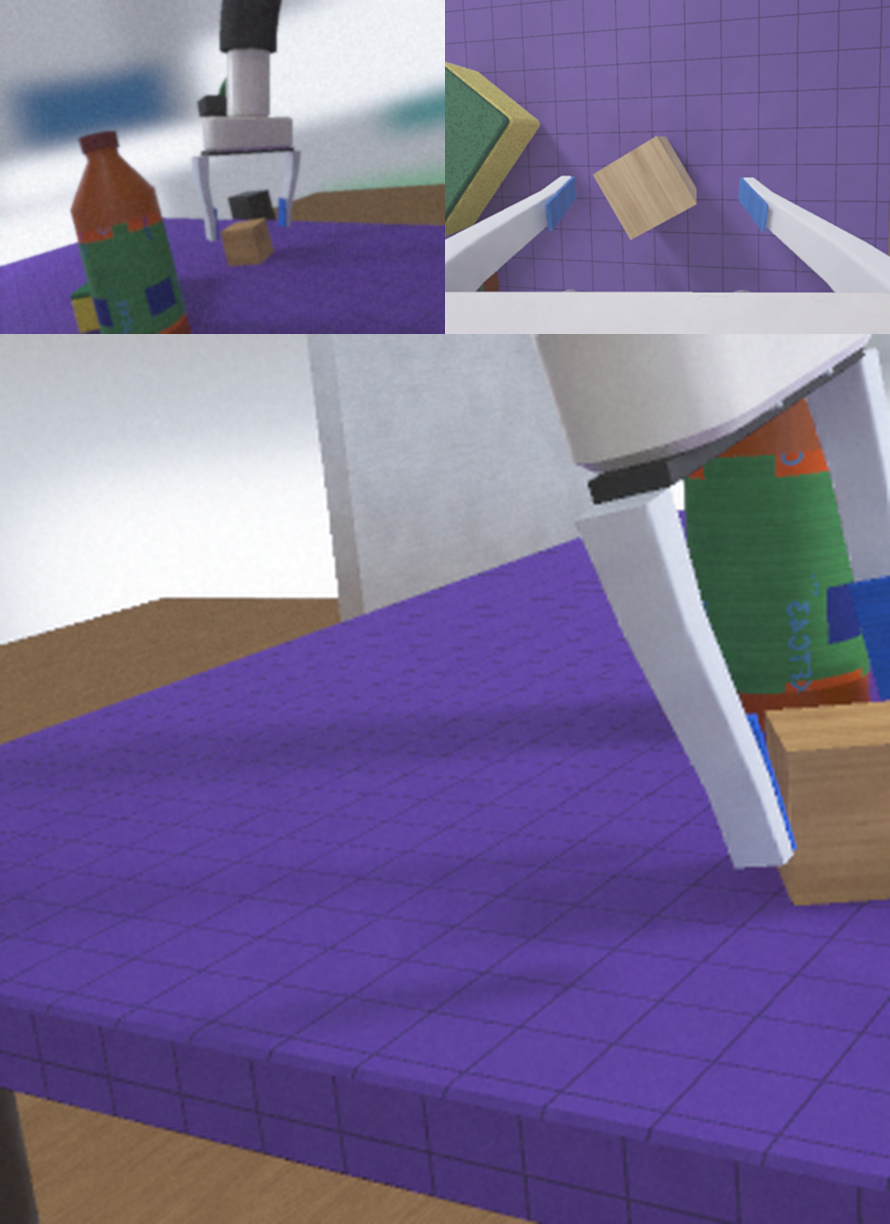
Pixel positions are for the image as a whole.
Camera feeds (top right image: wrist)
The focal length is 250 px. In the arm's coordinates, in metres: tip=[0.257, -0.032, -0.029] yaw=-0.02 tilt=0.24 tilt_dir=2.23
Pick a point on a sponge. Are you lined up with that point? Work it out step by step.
Sponge: at (465, 145)
Spot straight below the gripper: (664, 179)
Error right in the image ≈ -0.127 m
Error up in the image ≈ 0.025 m
Image right, in the arm's axes = (cos(yaw), sin(yaw)) = (cos(-0.02), sin(-0.02)) = (1.000, -0.020)
Image up, in the arm's axes = (-sin(yaw), cos(yaw)) = (0.020, 1.000)
Move = error right × image right + error up × image up = -0.127 × (1.000, -0.020) + 0.025 × (0.020, 1.000) = (-0.127, 0.028) m
Target = tip + move = (0.257, -0.032) + (-0.127, 0.028) = (0.130, -0.004) m
Length of the move = √((-0.127)² + 0.028²) = 0.130 m
Lined up (within 0.02 m)? 0.130 ≥ 0.02, so no
